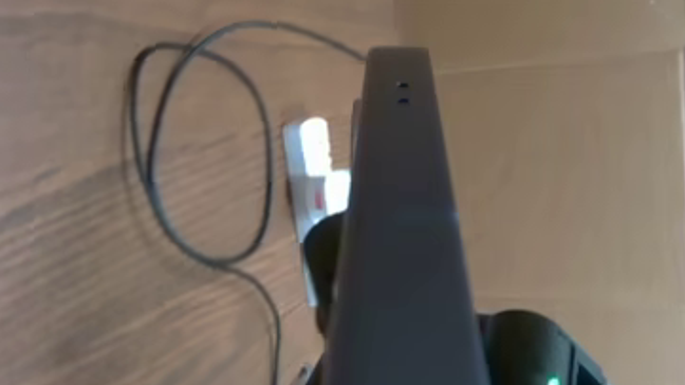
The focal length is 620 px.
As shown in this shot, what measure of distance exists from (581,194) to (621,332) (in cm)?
23.1

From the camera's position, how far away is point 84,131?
0.431 metres

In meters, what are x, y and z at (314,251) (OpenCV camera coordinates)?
(-0.014, 0.030, 0.325)

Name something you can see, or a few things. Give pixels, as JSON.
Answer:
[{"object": "phone", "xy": [399, 294]}]

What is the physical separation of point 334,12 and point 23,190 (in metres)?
0.499

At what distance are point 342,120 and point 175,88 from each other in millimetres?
312

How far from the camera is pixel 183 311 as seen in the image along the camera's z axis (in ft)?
1.689

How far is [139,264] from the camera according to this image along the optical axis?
1.554ft

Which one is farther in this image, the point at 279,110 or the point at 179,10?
the point at 279,110

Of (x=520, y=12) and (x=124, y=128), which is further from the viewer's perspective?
(x=520, y=12)

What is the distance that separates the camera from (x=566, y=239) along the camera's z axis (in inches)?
37.56

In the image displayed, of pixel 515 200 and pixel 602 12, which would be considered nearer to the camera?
pixel 602 12

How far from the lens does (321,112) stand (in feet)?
2.449

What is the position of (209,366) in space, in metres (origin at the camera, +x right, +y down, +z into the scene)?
(-0.110, 0.147, 0.542)

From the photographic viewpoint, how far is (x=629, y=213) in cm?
90.6

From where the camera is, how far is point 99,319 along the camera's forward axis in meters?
0.438

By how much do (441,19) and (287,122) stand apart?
418 mm

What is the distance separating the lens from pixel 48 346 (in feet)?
1.318
